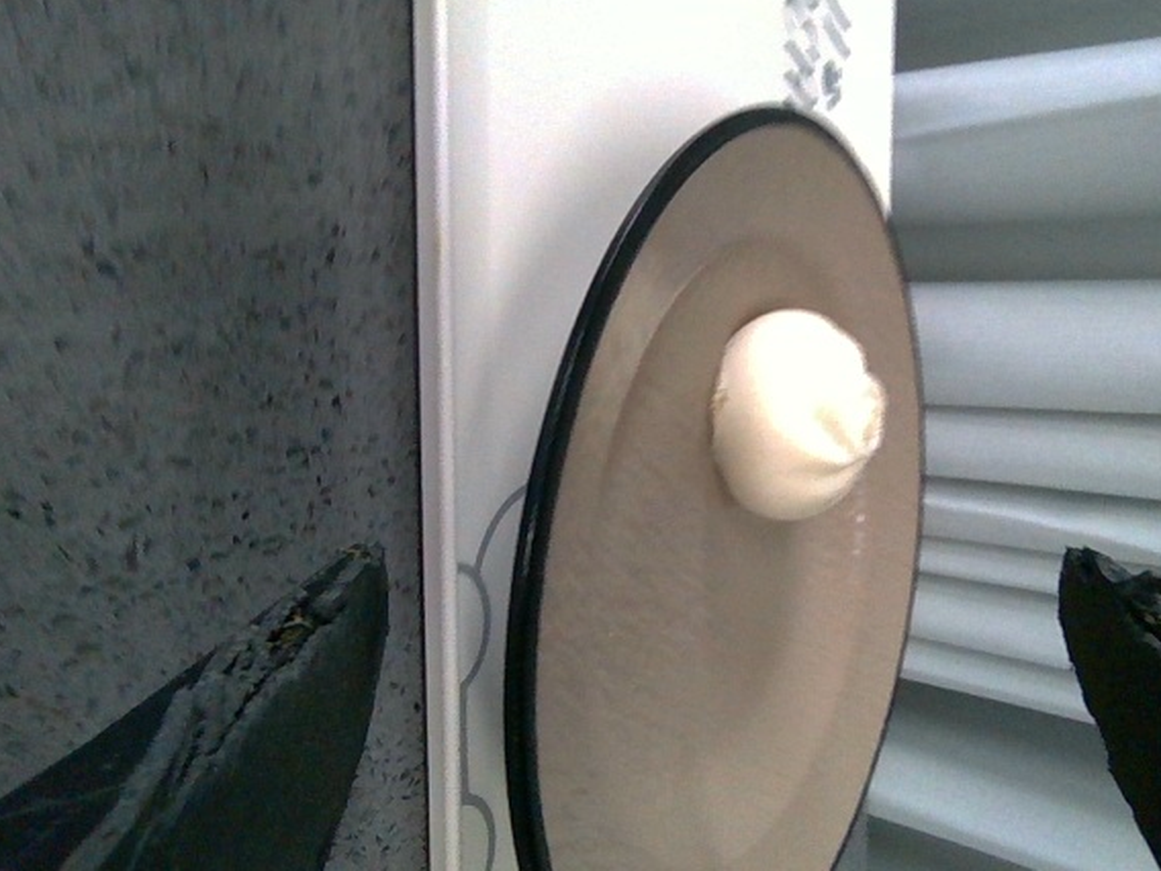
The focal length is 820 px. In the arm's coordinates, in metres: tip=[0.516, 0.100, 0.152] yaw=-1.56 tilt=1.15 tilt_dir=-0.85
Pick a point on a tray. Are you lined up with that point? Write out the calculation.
Tray: at (581, 135)
Where the gripper would land if lowered vertically: (259, 535)
Offset right in the picture ≈ 0.076 m
Offset up in the picture ≈ 0.101 m
Picture right, in the arm's axes = (cos(yaw), sin(yaw)) = (cos(-1.56), sin(-1.56)) = (0.011, -1.000)
Picture up, in the arm's axes = (-sin(yaw), cos(yaw)) = (1.000, 0.011)
Move = offset right × picture right + offset up × picture up = 0.076 × (0.011, -1.000) + 0.101 × (1.000, 0.011) = (0.102, -0.075) m
Target = tip + move = (0.516, 0.100) + (0.102, -0.075) = (0.618, 0.025) m
Length of the move = √(0.102² + (-0.075)²) = 0.127 m
Lined up (within 0.02 m)? 0.127 ≥ 0.02, so no
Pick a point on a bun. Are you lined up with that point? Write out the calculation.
Bun: at (800, 411)
Where the gripper would land if lowered vertically: (259, 535)
Offset right in the picture ≈ 0.109 m
Offset up in the picture ≈ 0.030 m
Picture right, in the arm's axes = (cos(yaw), sin(yaw)) = (cos(-1.56), sin(-1.56)) = (0.011, -1.000)
Picture up, in the arm's axes = (-sin(yaw), cos(yaw)) = (1.000, 0.011)
Move = offset right × picture right + offset up × picture up = 0.109 × (0.011, -1.000) + 0.030 × (1.000, 0.011) = (0.031, -0.109) m
Target = tip + move = (0.516, 0.100) + (0.031, -0.109) = (0.547, -0.009) m
Length of the move = √(0.031² + (-0.109)²) = 0.113 m
Lined up (within 0.02 m)? 0.113 ≥ 0.02, so no
